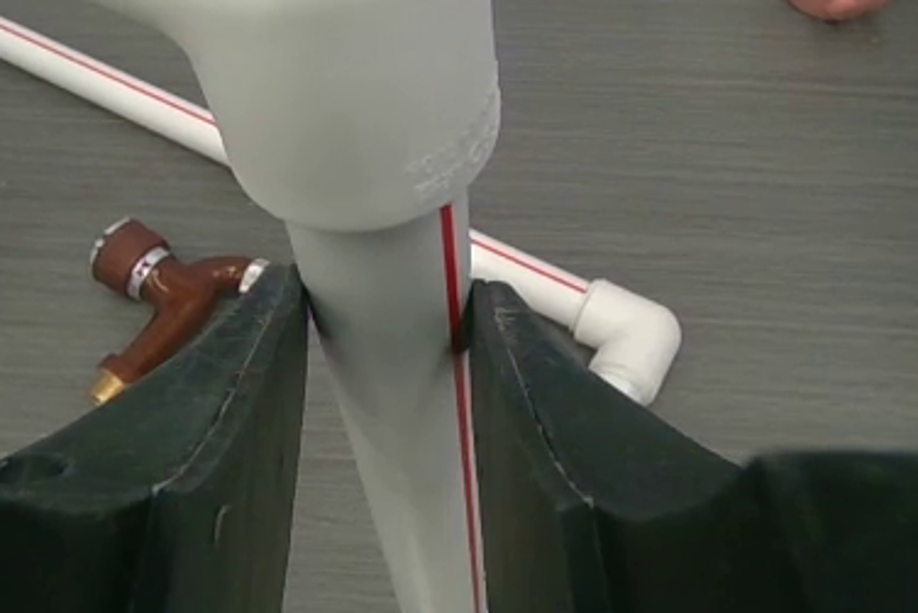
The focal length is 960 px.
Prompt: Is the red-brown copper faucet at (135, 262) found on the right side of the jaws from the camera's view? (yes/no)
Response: No

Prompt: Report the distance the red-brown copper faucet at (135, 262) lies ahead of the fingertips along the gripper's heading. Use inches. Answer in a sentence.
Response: Counting only the direction the gripper points, the red-brown copper faucet at (135, 262) is ahead of the jaw tips by 8.0 inches.

